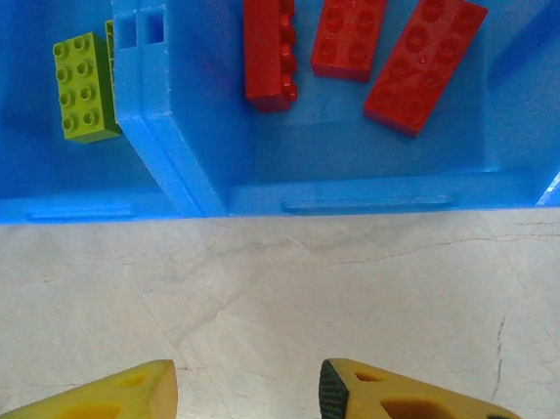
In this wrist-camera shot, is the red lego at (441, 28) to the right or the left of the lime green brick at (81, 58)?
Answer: right
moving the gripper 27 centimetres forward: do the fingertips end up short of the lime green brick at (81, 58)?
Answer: no
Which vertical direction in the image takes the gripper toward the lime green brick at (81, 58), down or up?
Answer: up
